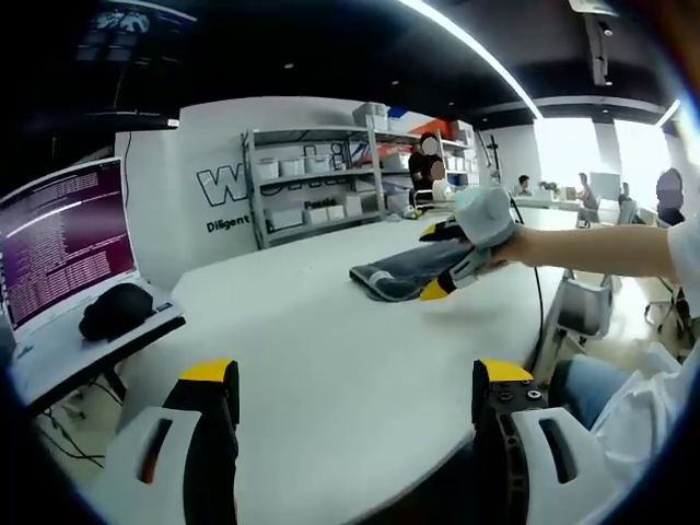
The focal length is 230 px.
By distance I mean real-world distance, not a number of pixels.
| point (346, 395) ↔ point (345, 139) distance | 348 cm |
| point (508, 213) ↔ point (452, 442) distance | 25 cm |
| point (447, 230) ↔ point (452, 107) distance | 516 cm |
| camera-nearest of point (508, 213) and point (345, 139) | point (508, 213) |
| farther from lens, point (346, 395) or point (203, 326) | point (203, 326) |
| point (452, 107) camera depth | 384 cm |
